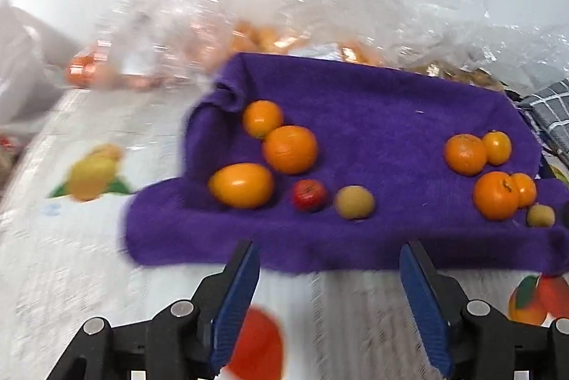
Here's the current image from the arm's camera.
Facing the lens head-on, would the purple towel near column 386, row 114 be off to your left or right? left
On a mirror-reversed display of this view, which side of the small tan fruit near column 354, row 201 would the small yellowish fruit near column 540, row 215 show up on, left or right? left
After a horizontal flip of the picture, would the small yellowish fruit near column 540, row 215 sit further to the right or left than the small red fruit near column 308, row 196? left
